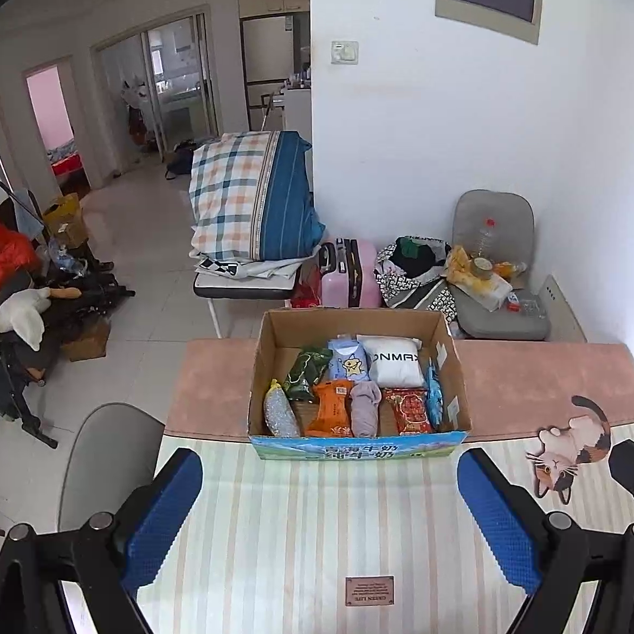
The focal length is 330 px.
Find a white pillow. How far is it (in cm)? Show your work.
Location: (395, 358)
Endpoints: (390, 336), (390, 388)
Span in the image = 388 - 336 = 52 px
Actual span: about 10.1 cm
Depth = focal length * actual span / span in the image = 330 * 10.1 / 52 = 64.1 cm
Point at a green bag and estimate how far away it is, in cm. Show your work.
Location: (306, 366)
Endpoints: (294, 400), (317, 347)
Span in the image = sqrt((317 - 294)^2 + (400 - 347)^2) = 58 px
Actual span: about 11.2 cm
Depth = focal length * actual span / span in the image = 330 * 11.2 / 58 = 63.7 cm
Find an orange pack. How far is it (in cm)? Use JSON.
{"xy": [331, 410], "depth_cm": 56.7}
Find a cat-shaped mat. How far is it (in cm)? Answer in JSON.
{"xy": [569, 452], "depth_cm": 54.1}
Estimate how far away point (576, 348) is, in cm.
71.1
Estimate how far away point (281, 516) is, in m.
0.496
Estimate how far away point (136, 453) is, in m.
0.536
